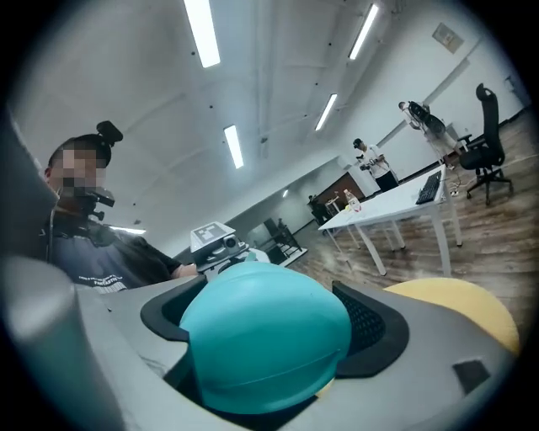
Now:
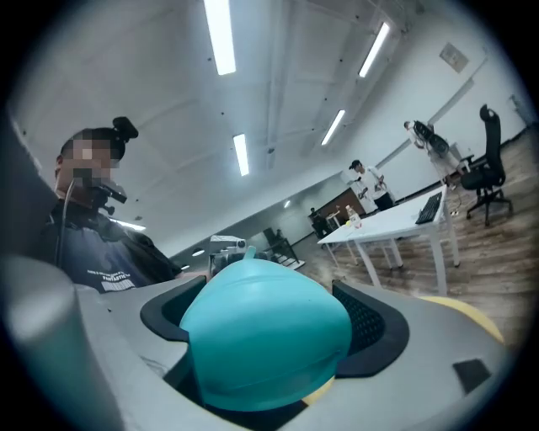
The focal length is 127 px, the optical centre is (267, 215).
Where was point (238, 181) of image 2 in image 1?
[233, 174]
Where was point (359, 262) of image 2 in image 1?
[361, 245]
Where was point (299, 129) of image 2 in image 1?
[291, 116]
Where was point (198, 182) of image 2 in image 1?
[193, 179]
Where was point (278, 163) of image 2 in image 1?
[272, 153]
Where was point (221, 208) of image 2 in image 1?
[219, 203]
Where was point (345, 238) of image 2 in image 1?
[346, 223]
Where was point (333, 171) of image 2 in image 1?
[330, 156]
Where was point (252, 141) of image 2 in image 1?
[244, 131]
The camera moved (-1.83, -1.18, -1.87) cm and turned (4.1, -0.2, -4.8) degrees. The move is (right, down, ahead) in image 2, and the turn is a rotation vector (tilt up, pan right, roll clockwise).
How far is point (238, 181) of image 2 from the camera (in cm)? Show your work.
Same point in image 1: (233, 174)
Lens distortion: small
Without the rotation = (233, 174) rotated by (-4.1, 0.2, 4.8) degrees = (237, 181)
Disparity in x = 237 - 238 = -1 px, too small to triangulate
Depth ≈ 513.9 cm
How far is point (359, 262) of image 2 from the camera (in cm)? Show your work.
Same point in image 1: (361, 245)
Lens distortion: too large to triangulate
Depth ≈ 238.0 cm
